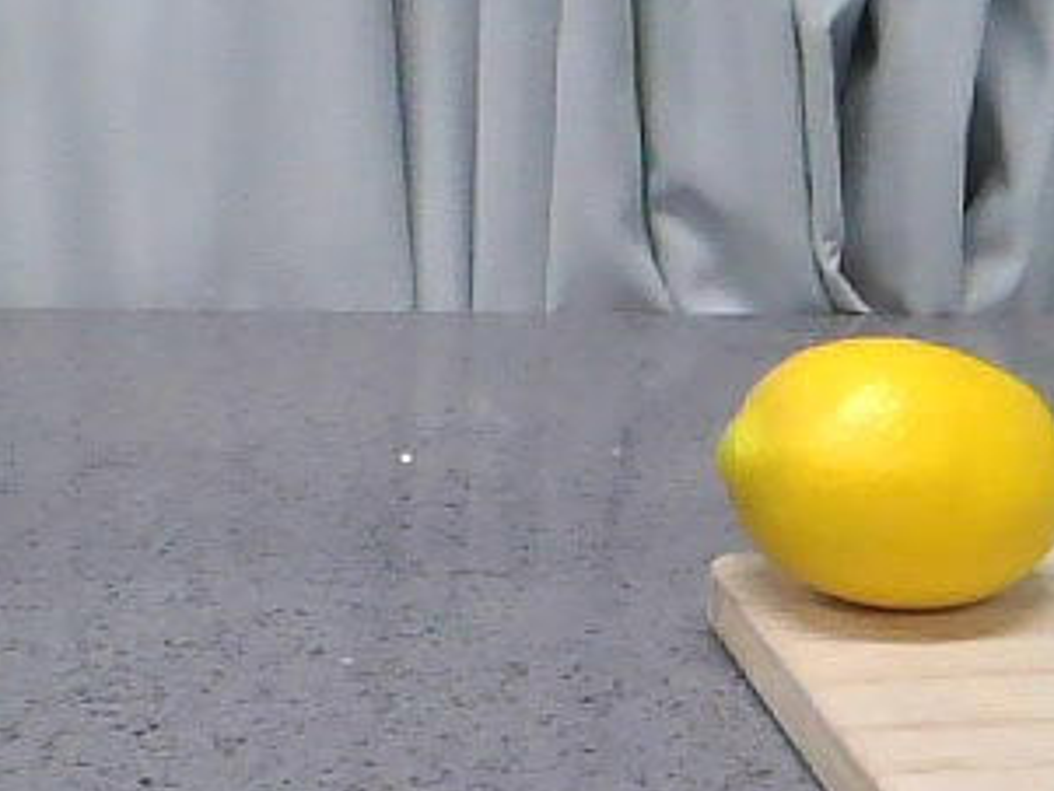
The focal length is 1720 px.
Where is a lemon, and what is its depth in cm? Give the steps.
Position in the image: (898, 474)
Edges: (898, 337), (898, 607)
Span in the image = 607 − 337 = 270 px
Real span ≈ 6.3 cm
Depth = focal length × real span ÷ span in the image = 1720 × 6.3 ÷ 270 = 40.1 cm
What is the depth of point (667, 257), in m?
0.784
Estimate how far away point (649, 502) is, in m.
0.545
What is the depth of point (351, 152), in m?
0.735
